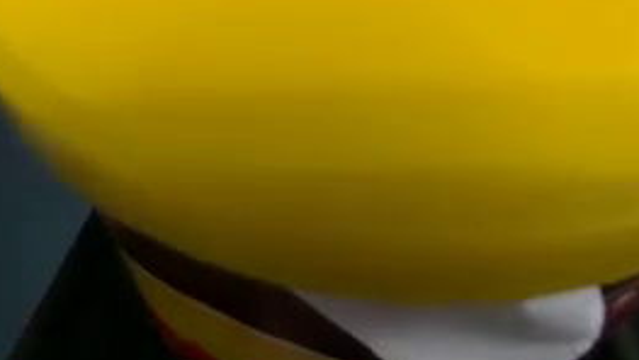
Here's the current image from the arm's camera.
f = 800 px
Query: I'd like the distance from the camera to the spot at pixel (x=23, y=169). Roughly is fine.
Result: The spot at pixel (x=23, y=169) sits 351 mm from the camera.
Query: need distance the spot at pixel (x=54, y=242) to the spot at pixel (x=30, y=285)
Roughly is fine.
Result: The Euclidean distance from the spot at pixel (x=54, y=242) to the spot at pixel (x=30, y=285) measures 23 mm.
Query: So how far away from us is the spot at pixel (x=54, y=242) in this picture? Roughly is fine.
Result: In this image, the depth of the spot at pixel (x=54, y=242) is roughly 322 mm.
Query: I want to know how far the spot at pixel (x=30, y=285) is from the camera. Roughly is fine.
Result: The camera is separated from the spot at pixel (x=30, y=285) by 306 mm.
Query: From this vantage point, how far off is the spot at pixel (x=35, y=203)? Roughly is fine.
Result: The spot at pixel (x=35, y=203) has a depth from the camera of 337 mm.
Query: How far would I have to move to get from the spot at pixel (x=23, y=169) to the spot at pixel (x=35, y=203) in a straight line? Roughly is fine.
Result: The 3D distance between the spot at pixel (x=23, y=169) and the spot at pixel (x=35, y=203) comes to 23 mm.
